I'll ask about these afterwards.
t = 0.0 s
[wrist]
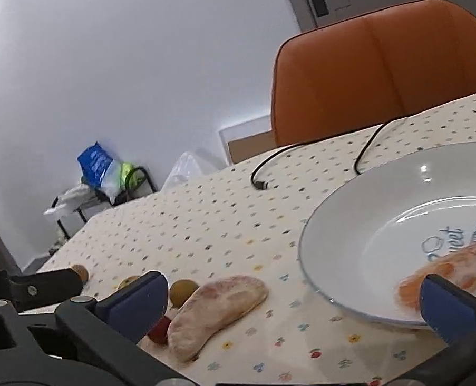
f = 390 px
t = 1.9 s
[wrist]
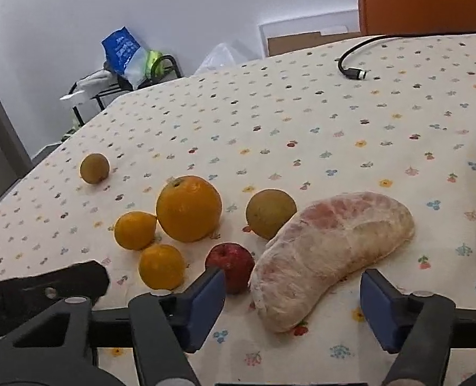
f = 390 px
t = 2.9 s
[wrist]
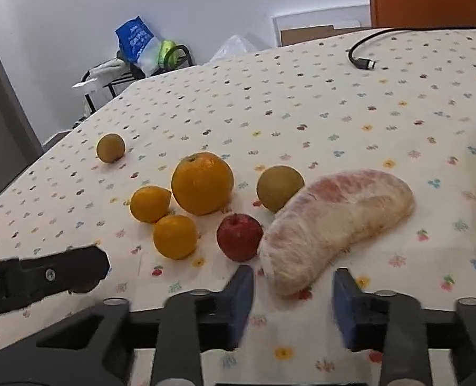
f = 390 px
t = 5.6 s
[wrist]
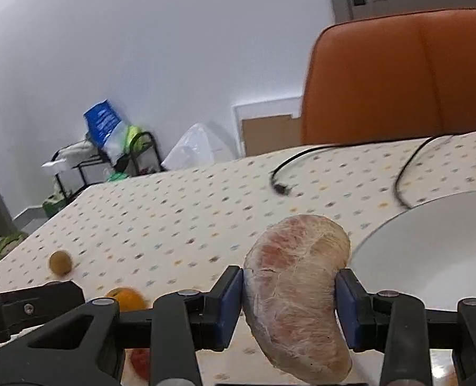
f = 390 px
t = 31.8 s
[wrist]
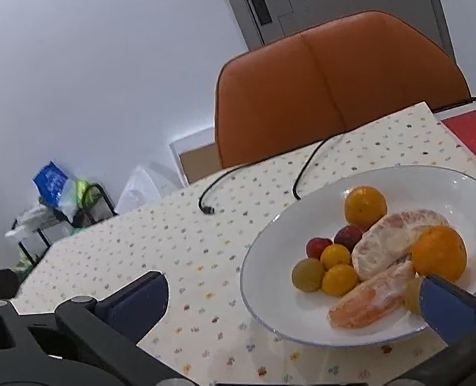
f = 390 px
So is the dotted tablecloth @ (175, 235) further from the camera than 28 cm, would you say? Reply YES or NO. YES.
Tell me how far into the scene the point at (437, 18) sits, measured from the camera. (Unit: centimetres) The distance from the camera to the point at (437, 18) comes out to 147.0 cm.
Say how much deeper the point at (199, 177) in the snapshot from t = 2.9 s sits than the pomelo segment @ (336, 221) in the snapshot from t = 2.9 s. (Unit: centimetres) Measured from the camera, the point at (199, 177) in the snapshot from t = 2.9 s sits behind the pomelo segment @ (336, 221) in the snapshot from t = 2.9 s by 4.6 cm.
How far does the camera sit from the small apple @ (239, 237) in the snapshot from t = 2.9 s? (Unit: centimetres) The small apple @ (239, 237) in the snapshot from t = 2.9 s has a depth from the camera of 19.7 cm.
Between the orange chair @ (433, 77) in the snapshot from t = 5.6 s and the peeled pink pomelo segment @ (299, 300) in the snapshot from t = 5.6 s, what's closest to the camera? Of the peeled pink pomelo segment @ (299, 300) in the snapshot from t = 5.6 s and the orange chair @ (433, 77) in the snapshot from t = 5.6 s, the one nearer the lens is the peeled pink pomelo segment.
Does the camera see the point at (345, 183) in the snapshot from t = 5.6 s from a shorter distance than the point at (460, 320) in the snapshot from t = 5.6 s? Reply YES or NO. NO.
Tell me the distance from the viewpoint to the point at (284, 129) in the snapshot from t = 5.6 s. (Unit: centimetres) The camera is separated from the point at (284, 129) in the snapshot from t = 5.6 s by 170.2 cm.
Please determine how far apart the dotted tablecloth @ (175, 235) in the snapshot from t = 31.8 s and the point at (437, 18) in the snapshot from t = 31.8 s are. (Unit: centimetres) The distance from the dotted tablecloth @ (175, 235) in the snapshot from t = 31.8 s to the point at (437, 18) in the snapshot from t = 31.8 s is 159.5 cm.
